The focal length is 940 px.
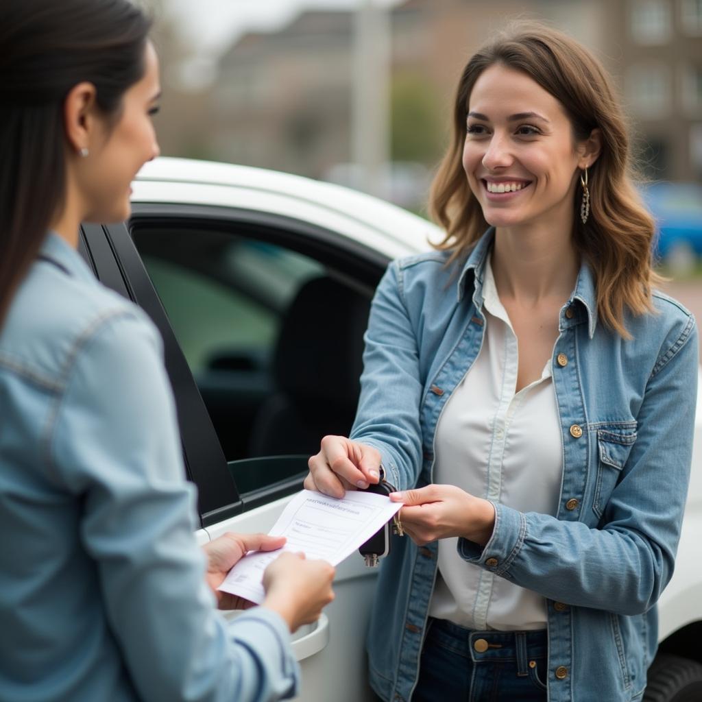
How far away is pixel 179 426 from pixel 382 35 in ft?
35.0

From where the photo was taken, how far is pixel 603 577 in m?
1.81

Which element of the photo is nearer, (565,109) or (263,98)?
(565,109)

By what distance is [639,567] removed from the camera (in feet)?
5.97

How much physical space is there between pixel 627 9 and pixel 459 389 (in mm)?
54678

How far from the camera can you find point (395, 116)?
4816cm

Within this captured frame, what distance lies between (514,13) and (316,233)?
2.86 feet

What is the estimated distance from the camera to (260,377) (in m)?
4.43

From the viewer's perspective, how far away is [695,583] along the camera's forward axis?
229 centimetres

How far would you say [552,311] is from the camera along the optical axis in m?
2.06

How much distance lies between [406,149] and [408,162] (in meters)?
0.66

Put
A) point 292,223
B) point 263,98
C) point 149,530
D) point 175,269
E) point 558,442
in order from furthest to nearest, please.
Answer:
point 263,98 > point 175,269 > point 292,223 > point 558,442 > point 149,530

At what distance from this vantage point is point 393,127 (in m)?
48.1

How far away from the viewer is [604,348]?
6.43ft

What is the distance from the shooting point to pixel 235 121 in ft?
209

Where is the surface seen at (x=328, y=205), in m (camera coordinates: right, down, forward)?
(-0.06, -0.37, 2.40)

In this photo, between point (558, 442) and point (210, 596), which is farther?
point (558, 442)

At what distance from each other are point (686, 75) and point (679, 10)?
12.1 feet

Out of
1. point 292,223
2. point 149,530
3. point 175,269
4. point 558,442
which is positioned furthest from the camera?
point 175,269

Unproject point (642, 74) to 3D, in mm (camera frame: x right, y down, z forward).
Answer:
(15668, -14892, 50844)

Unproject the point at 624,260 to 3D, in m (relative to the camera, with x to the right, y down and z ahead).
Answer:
(0.60, -0.20, 2.07)

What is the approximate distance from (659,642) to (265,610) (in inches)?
53.0

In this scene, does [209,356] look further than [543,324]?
Yes
